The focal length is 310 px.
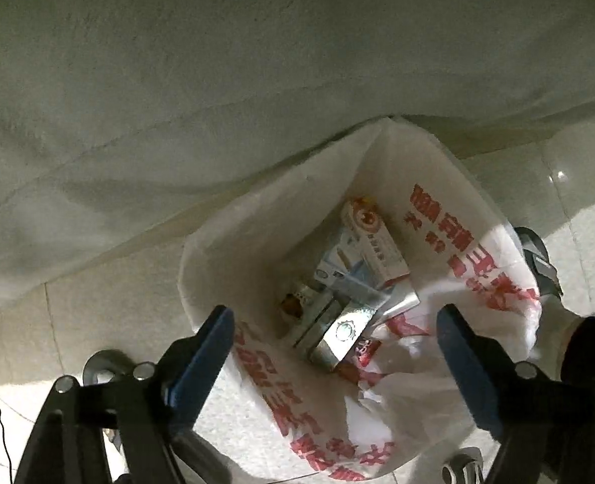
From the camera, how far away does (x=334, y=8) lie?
0.206ft

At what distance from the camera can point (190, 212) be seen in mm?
249

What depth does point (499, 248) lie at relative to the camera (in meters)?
0.21

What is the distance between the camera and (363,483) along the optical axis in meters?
0.36

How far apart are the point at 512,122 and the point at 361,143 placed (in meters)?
0.18

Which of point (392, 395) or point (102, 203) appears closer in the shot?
point (102, 203)

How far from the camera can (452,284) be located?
0.987ft

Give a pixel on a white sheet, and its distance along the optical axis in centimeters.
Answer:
(238,65), 8.0 centimeters

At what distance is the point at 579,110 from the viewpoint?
0.671ft

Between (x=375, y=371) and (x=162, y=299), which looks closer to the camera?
(x=375, y=371)

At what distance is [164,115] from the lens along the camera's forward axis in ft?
0.31

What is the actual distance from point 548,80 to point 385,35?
0.14 metres

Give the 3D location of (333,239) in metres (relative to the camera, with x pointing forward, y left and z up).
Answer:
(0.342, -0.040, 0.003)

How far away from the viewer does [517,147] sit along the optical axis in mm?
455

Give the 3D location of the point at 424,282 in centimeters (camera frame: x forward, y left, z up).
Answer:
(35.2, -15.3, -5.1)

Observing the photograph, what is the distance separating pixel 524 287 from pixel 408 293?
168 millimetres

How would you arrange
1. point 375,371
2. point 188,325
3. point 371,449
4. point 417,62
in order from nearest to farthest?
point 417,62 < point 371,449 < point 375,371 < point 188,325

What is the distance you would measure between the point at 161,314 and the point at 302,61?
1.363 feet
